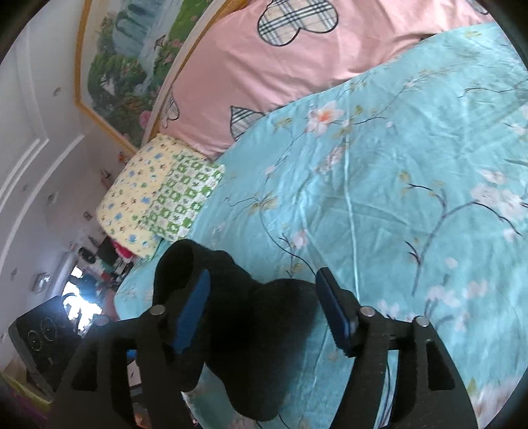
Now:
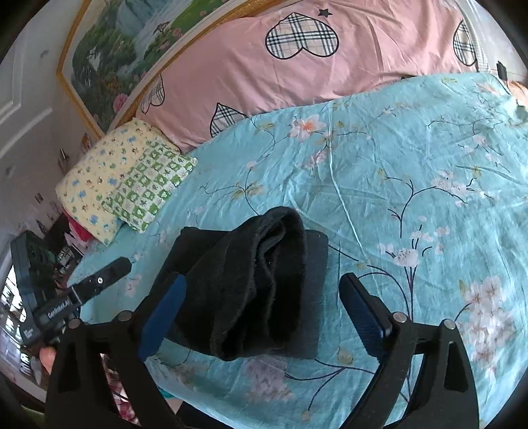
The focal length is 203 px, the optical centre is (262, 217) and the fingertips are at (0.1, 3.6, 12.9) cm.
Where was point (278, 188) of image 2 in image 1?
[291, 200]
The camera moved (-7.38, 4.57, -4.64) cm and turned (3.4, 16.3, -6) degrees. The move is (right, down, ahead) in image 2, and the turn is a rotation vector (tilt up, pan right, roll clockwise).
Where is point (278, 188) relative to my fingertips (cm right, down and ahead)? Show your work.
Same point in image 1: (291, 200)
Lens distortion: small
Without the rotation = (291, 200) rotated by (-3.4, -16.3, 6) degrees = (234, 212)
Disparity in x = 234 - 278 = -44 px
Pixels from centre = 234 - 262 = -28 px
Depth = (focal length * move right - pixels from centre * move ahead) / disparity = (203 * (-7.38) - (-28) * (-4.64)) / (-44) = (-1498.14 - 129.92) / (-44) = -1628.06 / (-44) = 37.0 cm
Right of the camera: about 2.8 cm
Down from the camera: about -5.4 cm
From the fingertips = (right, down, depth) - fingertips = (2.8, -5.4, 37.0) - (0.1, 3.6, 12.9) = (2.7, -9.0, 24.1) cm
Between the fingers? no
